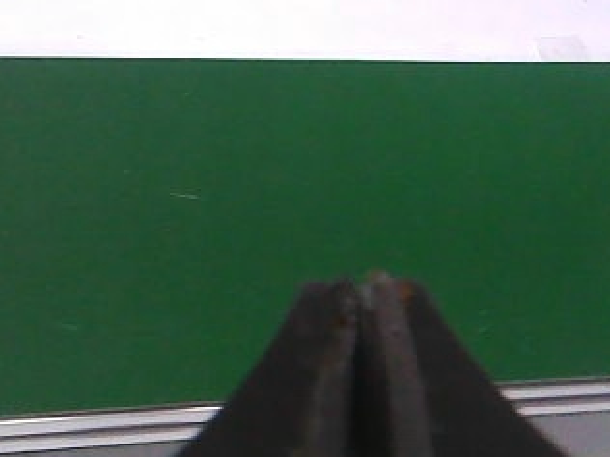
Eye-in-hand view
distance camera to the spot at pixel (497, 49): 0.502m.
farther from lens, the spot at pixel (269, 33) or the spot at pixel (387, 174): The spot at pixel (269, 33).
the spot at pixel (87, 274) depth estimate: 0.314m.
